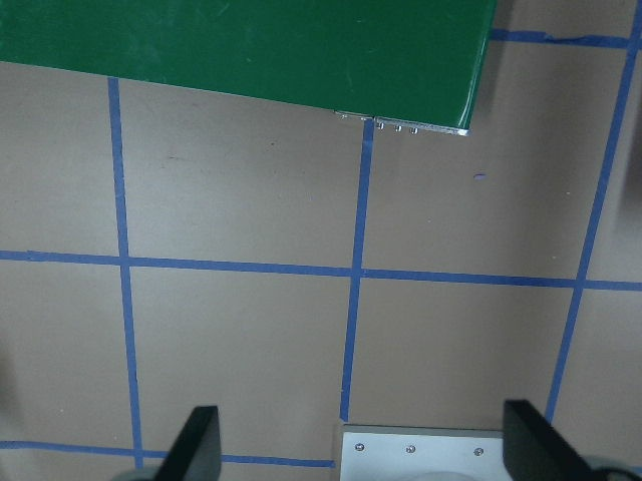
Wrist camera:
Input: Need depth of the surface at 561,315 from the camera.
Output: 50.2 cm
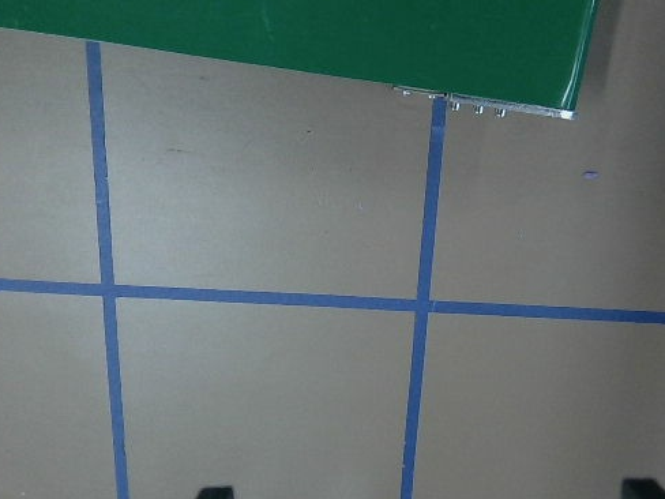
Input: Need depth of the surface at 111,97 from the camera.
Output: 46.1 cm
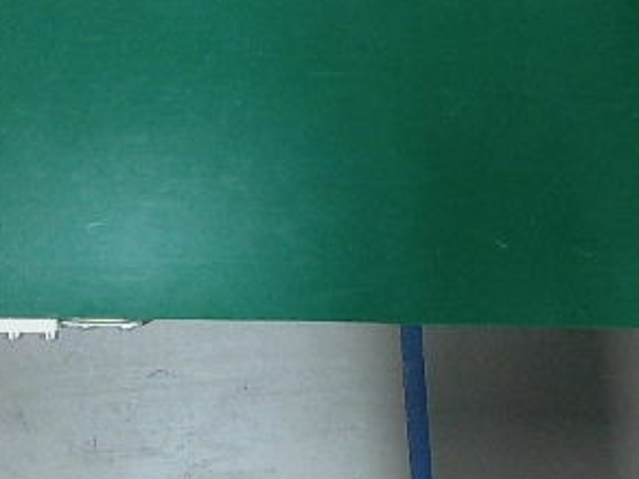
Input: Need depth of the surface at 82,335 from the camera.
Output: 47.6 cm
